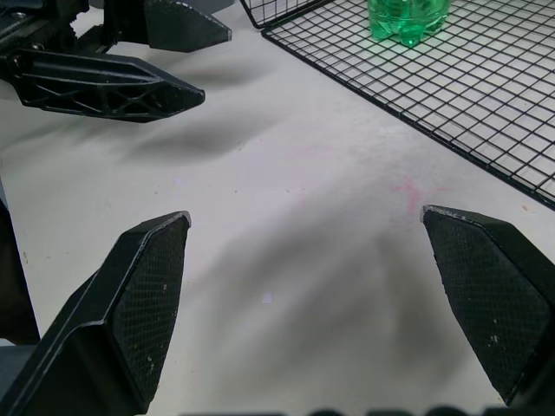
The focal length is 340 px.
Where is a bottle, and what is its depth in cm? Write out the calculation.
Location: (409, 19)
Opposite edges: (370, 23), (443, 23)
Apparent size = 443 − 370 = 73 px
Real size ≈ 5.5 cm
Distance from the camera = focal length × real size / apparent size = 340 × 5.5 / 73 = 25.6 cm
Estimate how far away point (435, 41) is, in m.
0.263
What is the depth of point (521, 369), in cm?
6.4
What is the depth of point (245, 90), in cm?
25.4
